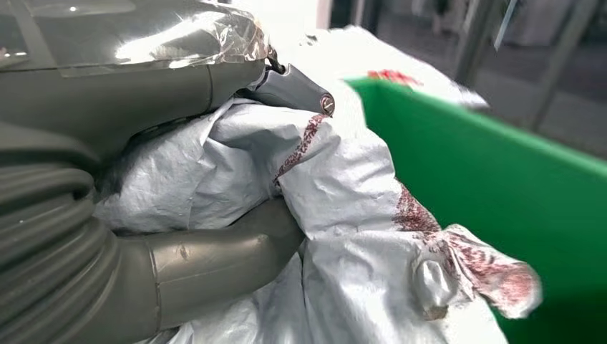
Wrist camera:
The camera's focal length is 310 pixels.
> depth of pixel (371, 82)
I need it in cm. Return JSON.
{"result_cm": 31.9}
